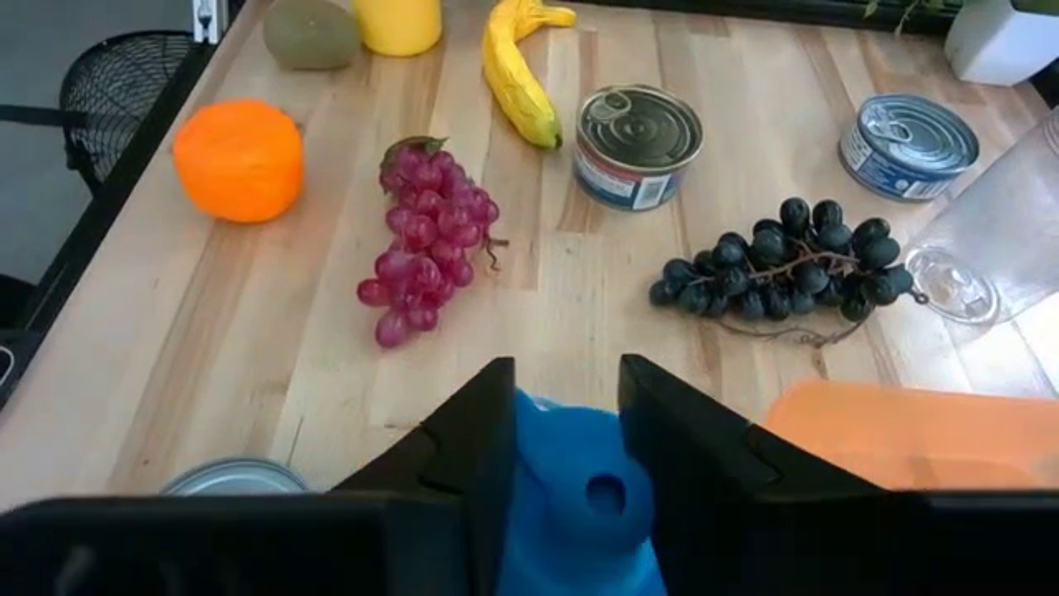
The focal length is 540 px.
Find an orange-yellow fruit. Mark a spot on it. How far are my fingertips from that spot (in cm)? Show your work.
Where the fingertips would meet: at (578, 384), depth ≈ 10.9 cm
Orange-yellow fruit: at (237, 146), depth ≈ 31.2 cm
Forward = object depth − fingertip depth = 31.2 − 10.9 = 20.3 cm
Right of the fingertips ≈ -17.9 cm
Down from the fingertips ≈ -10.4 cm
Straight-line distance = √(forward² + right² + down²) = √(20.3² + (-17.9)² + (-10.4)²) = 29.0 cm
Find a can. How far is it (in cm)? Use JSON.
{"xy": [637, 148], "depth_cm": 35.2}
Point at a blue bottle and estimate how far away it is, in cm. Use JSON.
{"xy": [579, 552], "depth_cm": 9.5}
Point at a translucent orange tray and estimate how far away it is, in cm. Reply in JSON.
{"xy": [917, 439], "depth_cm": 28.4}
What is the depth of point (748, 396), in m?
0.309
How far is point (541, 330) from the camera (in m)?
0.323
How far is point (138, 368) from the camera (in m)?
0.293
